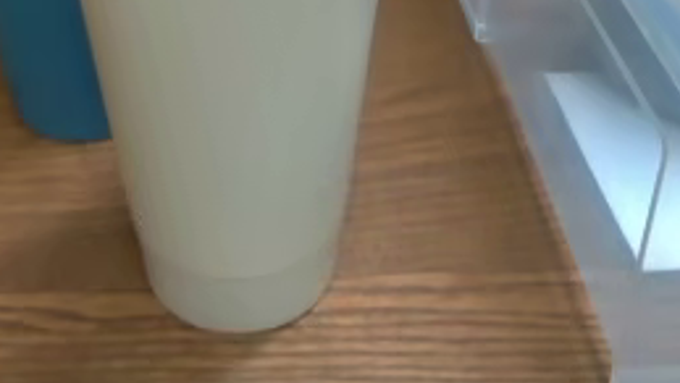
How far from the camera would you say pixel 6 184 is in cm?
34.1

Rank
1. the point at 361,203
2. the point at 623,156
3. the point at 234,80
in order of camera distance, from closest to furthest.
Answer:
the point at 234,80, the point at 623,156, the point at 361,203

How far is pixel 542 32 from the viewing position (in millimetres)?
322

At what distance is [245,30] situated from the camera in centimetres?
20.0

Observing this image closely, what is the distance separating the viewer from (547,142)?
0.339 meters

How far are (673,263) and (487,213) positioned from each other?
0.117 metres

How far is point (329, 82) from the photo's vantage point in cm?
22.7

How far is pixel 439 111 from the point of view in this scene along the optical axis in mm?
387

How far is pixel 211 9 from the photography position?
0.641 feet

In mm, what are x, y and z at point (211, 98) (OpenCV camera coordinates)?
(-33, -24, 216)

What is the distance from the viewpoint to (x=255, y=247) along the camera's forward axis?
26.1 centimetres

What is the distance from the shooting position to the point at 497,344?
0.964 ft

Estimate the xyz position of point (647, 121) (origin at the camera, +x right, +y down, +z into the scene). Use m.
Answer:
(0.087, -0.020, 0.241)

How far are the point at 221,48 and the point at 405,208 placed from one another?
15.3cm

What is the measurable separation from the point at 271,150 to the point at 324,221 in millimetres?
45

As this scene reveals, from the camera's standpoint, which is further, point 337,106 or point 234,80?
point 337,106

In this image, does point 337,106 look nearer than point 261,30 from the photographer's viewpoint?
No

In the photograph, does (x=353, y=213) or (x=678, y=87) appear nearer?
(x=678, y=87)

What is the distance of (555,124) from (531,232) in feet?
0.140

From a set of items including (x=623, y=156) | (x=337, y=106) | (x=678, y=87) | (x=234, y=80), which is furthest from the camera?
(x=623, y=156)

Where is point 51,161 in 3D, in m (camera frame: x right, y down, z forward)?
(-0.120, -0.013, 0.353)

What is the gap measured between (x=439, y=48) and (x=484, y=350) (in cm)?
18.2

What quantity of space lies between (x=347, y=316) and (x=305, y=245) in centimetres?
4.1
